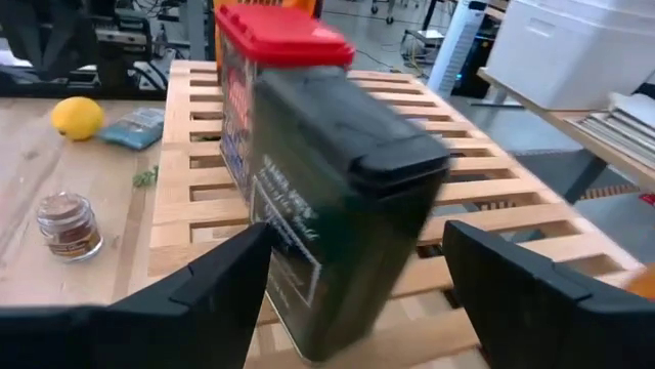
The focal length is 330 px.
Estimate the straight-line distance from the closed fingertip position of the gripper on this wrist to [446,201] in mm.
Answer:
109

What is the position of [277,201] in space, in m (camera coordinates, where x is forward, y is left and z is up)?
(0.096, 0.014, -0.005)

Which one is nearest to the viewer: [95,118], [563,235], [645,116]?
[563,235]

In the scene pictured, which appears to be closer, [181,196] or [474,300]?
[474,300]

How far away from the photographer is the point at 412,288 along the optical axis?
5.68 inches

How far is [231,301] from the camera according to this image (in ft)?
0.25

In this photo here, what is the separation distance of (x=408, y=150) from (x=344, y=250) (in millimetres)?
27

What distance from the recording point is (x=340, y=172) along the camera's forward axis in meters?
0.07

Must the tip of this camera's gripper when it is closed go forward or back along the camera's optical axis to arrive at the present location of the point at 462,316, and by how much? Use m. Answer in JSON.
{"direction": "forward", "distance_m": 0.028}

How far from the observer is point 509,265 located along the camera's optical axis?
74 millimetres

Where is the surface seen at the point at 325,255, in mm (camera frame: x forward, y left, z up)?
(83, 0, -18)

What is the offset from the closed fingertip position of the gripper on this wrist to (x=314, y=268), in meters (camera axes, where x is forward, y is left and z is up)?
(-0.021, 0.014, -0.004)

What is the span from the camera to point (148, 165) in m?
0.43

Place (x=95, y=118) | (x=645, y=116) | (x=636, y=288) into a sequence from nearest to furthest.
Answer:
1. (x=636, y=288)
2. (x=95, y=118)
3. (x=645, y=116)

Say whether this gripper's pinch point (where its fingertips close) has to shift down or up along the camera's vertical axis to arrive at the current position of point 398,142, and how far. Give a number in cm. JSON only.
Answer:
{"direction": "up", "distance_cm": 2.7}

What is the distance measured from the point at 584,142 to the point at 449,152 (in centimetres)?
94.1

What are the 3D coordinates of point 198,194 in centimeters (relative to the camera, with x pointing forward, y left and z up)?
(17.0, 6.6, -0.6)

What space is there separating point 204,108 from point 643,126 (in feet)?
3.13

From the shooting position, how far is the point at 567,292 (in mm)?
62

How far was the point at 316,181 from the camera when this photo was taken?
0.08 m

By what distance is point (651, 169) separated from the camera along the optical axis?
0.71 metres

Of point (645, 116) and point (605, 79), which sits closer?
point (645, 116)

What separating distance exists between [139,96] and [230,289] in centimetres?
57.2

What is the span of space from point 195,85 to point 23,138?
1.084ft

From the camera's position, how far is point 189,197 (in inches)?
6.49

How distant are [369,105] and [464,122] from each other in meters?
0.24

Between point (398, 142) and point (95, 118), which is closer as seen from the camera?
point (398, 142)
